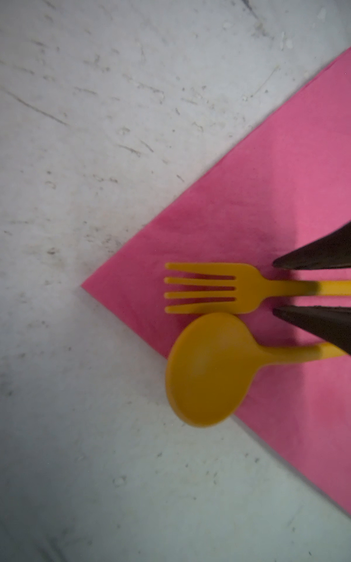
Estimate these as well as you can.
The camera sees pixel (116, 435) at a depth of 3 inches.
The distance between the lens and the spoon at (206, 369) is 3 inches.
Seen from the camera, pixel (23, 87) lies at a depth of 3 inches.
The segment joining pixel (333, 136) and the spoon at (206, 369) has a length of 6 inches.
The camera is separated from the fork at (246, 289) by 3 inches.
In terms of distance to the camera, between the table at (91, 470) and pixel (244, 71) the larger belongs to pixel (244, 71).
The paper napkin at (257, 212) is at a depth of 4 inches.
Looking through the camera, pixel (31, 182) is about 3 inches away.
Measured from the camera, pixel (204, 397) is 3 inches away.
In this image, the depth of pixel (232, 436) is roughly 4 inches.
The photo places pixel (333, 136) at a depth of 4 inches.
